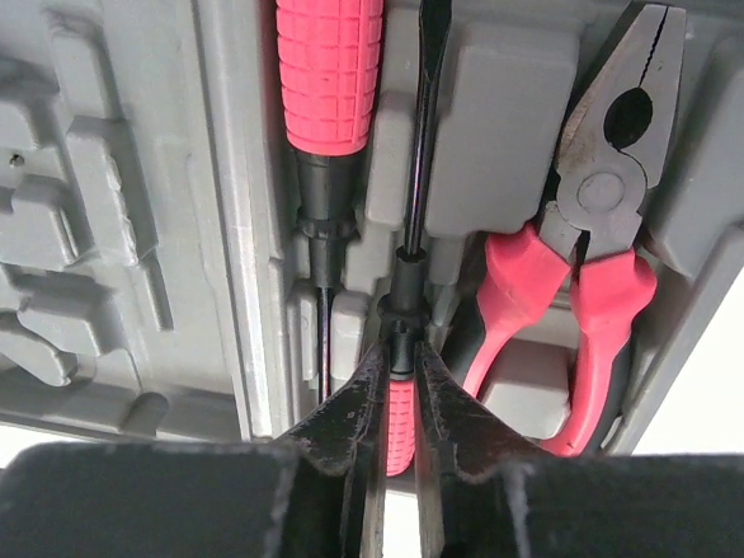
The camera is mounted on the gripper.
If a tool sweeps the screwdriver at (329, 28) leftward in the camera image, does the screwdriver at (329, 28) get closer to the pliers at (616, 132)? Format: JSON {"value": "no"}
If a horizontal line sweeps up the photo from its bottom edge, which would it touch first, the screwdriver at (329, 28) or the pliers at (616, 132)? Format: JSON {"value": "the pliers"}
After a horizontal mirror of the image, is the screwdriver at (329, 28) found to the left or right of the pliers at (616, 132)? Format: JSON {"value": "right"}
